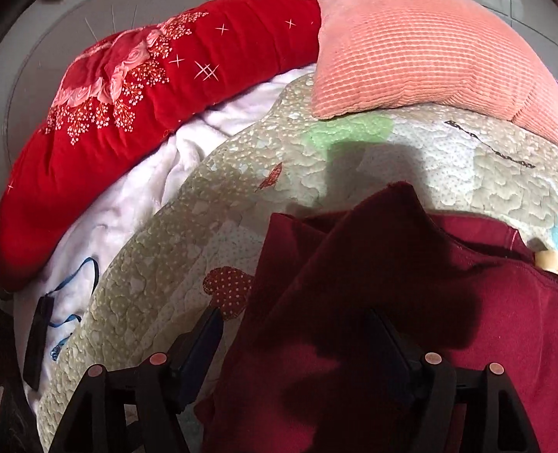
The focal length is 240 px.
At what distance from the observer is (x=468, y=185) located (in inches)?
6.10

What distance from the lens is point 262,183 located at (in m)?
0.220

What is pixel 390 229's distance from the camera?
0.120 metres

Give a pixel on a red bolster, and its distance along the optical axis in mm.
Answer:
(108,129), 242 mm

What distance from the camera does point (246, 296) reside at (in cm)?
16.0

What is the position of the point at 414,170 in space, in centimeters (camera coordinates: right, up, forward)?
(11.5, 5.0, 17.7)

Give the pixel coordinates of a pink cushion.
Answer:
(425, 52)

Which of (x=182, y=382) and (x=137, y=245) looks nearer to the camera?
(x=182, y=382)

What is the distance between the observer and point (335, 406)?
0.086 m

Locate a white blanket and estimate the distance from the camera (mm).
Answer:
[135, 206], 272 mm

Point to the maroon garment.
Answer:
[502,322]

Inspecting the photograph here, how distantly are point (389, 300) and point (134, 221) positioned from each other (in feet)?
0.909

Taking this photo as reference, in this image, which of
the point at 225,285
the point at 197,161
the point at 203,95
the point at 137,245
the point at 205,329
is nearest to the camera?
the point at 205,329

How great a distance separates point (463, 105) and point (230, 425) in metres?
0.374

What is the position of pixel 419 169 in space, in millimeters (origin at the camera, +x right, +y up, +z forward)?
(119, 52, 177)

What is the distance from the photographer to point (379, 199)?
12.4cm

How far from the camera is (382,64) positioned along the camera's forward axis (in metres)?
0.177

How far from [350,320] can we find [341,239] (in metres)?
0.041

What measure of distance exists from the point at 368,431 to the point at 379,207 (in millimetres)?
117

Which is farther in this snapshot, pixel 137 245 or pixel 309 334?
pixel 137 245

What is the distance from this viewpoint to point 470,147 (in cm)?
17.1
